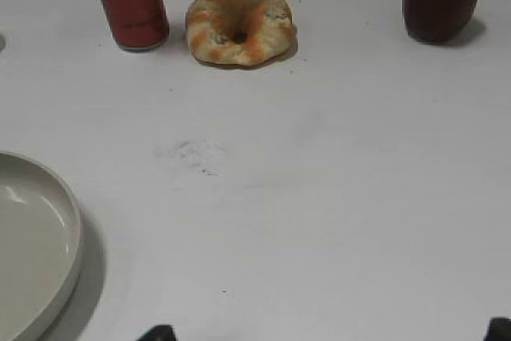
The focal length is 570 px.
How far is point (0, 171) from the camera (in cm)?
37.8
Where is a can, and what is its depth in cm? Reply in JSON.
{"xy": [133, 16], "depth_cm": 46.8}
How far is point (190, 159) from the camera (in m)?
0.41
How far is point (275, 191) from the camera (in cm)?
39.2
